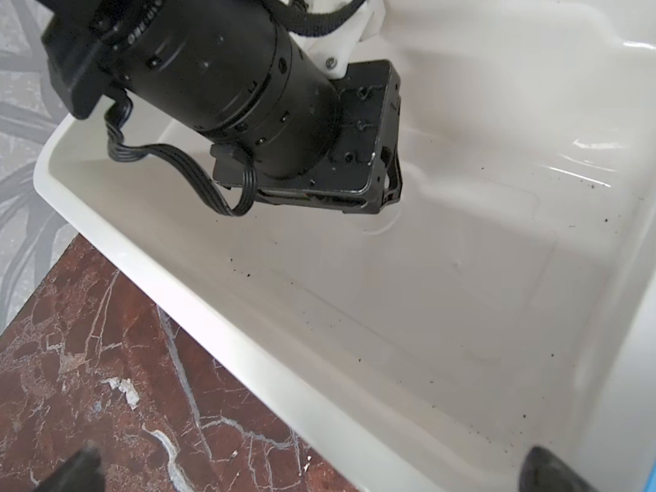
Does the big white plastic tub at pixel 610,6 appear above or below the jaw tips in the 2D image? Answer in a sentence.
The big white plastic tub at pixel 610,6 appears above the jaw tips in the 2D image.
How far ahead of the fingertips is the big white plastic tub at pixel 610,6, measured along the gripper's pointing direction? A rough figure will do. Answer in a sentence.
The approach-axis offset between the TCP and the big white plastic tub at pixel 610,6 is 6 in.
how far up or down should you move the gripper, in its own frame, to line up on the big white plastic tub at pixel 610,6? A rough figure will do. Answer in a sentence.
For the arm to point straight at the big white plastic tub at pixel 610,6, its up/down shift in the tool frame is 3 in up.
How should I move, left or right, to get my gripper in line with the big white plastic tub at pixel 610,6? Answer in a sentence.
In this image, the big white plastic tub at pixel 610,6 sits on the gripper's right.
